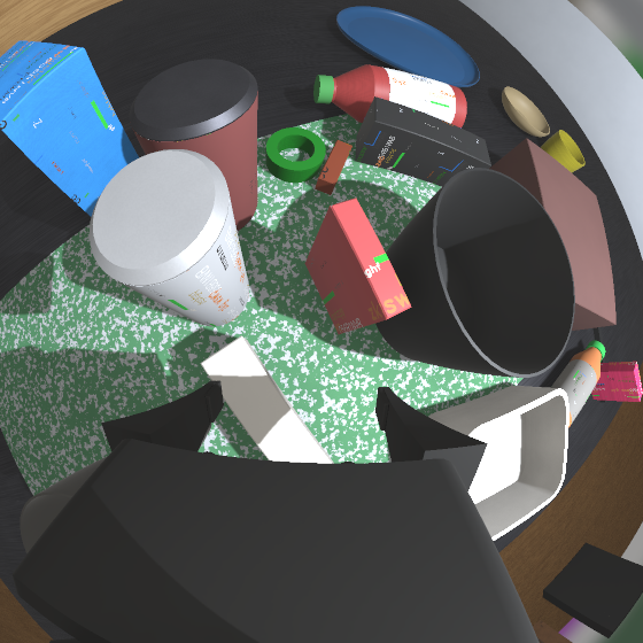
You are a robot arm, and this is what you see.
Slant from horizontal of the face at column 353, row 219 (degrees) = 0 degrees
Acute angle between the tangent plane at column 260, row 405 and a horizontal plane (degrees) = 0 degrees
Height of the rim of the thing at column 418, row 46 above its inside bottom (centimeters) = 1.6 centimetres
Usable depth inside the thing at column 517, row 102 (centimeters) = 2.7 centimetres
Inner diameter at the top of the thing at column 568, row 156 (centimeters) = 6.6 centimetres
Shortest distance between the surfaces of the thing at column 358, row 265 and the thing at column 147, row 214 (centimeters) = 4.6 centimetres
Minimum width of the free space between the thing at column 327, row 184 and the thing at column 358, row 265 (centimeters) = 5.9 centimetres
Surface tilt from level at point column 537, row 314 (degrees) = 87 degrees
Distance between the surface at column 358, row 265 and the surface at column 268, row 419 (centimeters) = 9.8 centimetres
